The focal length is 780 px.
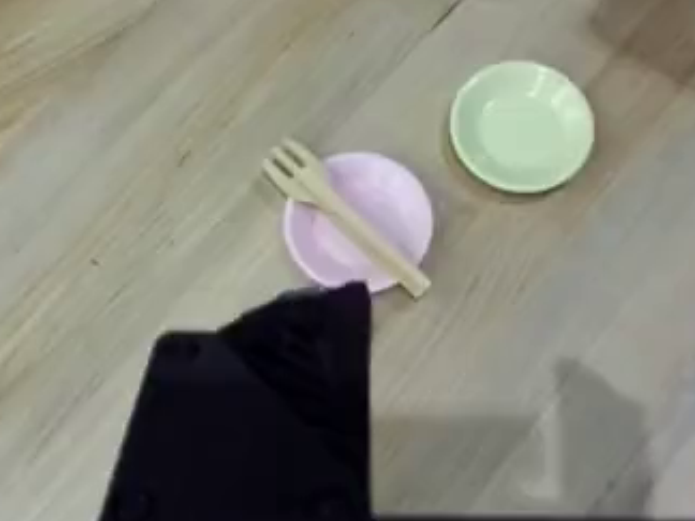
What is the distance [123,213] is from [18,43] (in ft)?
0.412

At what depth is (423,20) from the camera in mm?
459

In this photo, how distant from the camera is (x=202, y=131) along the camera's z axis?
0.442m

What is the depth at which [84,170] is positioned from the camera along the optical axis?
17.19 inches

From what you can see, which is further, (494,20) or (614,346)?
(494,20)

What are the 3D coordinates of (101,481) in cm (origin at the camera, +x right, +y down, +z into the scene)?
(-12.0, 10.8, 38.9)

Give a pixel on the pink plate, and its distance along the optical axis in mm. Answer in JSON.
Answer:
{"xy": [385, 200], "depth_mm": 422}

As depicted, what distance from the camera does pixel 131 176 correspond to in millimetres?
435

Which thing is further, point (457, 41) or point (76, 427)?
point (457, 41)

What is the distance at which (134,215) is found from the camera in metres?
0.428

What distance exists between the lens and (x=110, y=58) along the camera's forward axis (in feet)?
1.495

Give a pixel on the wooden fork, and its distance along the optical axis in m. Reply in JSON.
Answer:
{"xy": [346, 217], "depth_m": 0.410}

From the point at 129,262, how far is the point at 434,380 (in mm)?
173

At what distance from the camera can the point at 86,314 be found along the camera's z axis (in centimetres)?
41.4

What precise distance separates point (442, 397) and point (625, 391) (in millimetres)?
94

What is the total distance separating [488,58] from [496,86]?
2.3 cm

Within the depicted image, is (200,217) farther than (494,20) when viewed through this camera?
No

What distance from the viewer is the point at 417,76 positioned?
0.449 m

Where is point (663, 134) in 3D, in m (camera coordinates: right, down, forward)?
(0.179, -0.072, 0.436)
